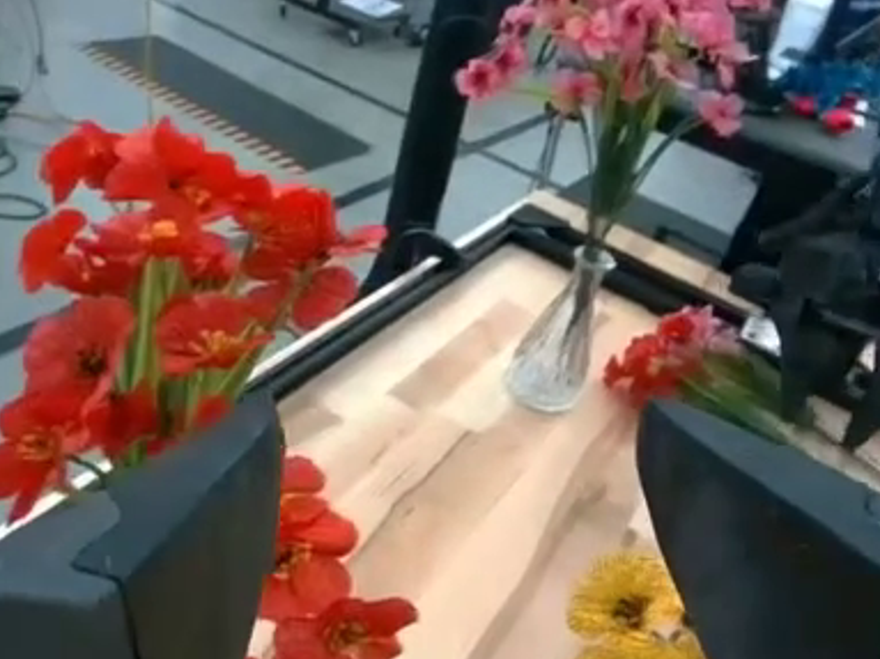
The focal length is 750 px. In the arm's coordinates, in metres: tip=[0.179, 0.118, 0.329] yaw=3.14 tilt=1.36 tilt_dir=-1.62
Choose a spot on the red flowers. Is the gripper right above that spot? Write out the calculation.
Red flowers: at (164, 313)
Going straight down, the gripper lands: below the image
Gap right in the image: about -0.069 m
Gap up in the image: about 0.101 m
Image right, in the arm's axes = (cos(yaw), sin(yaw)) = (cos(3.14), sin(3.14)) = (-1.000, 0.002)
Image up, in the arm's axes = (-sin(yaw), cos(yaw)) = (-0.002, -1.000)
Move = gap right * image right + gap up * image up = -0.069 * (-1.000, 0.002) + 0.101 * (-0.002, -1.000) = (0.069, -0.101) m
Goal = tip + move = (0.179, 0.118) + (0.069, -0.101) = (0.248, 0.017) m
Length of the move = sqrt(0.069^2 + (-0.101)^2) = 0.122 m
Lined up (within 0.02 m)? 0.122 >= 0.02, so no
